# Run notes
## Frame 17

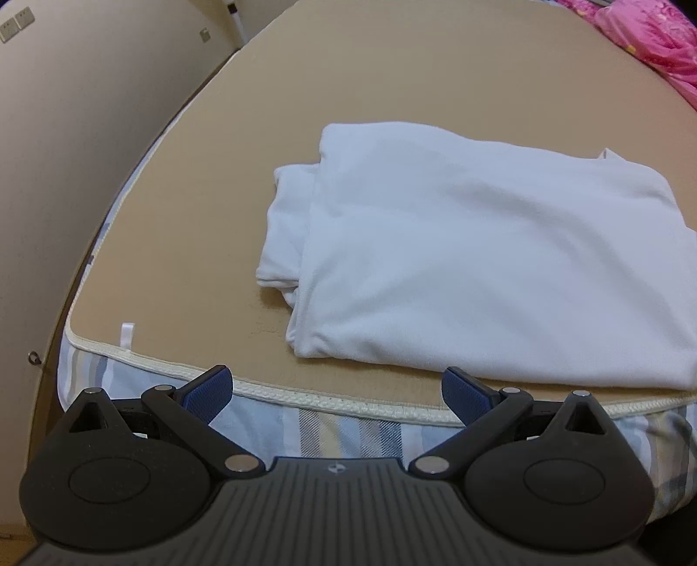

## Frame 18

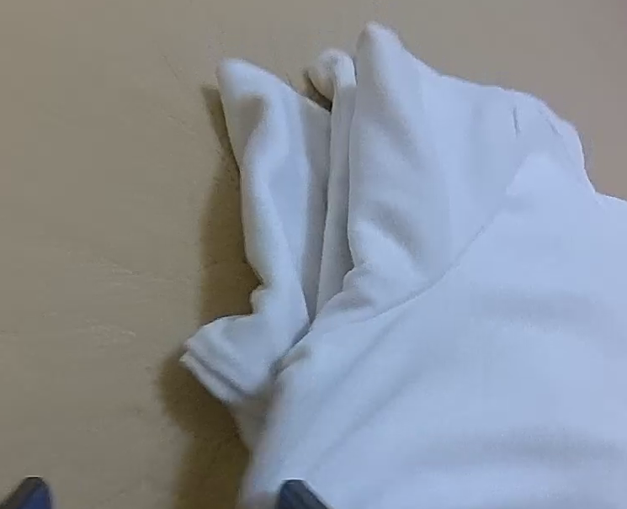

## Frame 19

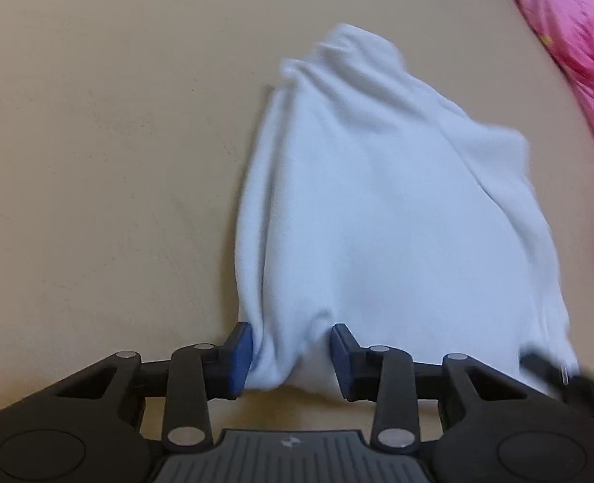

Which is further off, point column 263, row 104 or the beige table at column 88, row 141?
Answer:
point column 263, row 104
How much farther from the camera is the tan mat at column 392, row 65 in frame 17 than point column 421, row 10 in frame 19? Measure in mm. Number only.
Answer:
69
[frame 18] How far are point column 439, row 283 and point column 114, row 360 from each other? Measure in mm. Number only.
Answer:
117
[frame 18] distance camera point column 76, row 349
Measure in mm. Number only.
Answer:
198
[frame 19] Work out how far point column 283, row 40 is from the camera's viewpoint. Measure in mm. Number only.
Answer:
264
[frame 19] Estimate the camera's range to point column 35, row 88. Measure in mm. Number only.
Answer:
168
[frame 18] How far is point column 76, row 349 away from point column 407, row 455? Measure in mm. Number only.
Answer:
115
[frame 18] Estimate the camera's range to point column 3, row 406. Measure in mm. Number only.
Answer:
176
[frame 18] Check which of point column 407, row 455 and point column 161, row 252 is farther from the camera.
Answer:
point column 161, row 252
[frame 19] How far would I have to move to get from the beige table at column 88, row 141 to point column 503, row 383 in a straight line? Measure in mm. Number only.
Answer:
222
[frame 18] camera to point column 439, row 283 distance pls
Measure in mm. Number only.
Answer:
222
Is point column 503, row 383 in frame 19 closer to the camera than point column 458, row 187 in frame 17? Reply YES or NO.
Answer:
YES.
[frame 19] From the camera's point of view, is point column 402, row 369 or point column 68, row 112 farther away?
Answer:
point column 68, row 112
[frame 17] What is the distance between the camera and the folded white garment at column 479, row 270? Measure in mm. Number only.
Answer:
249
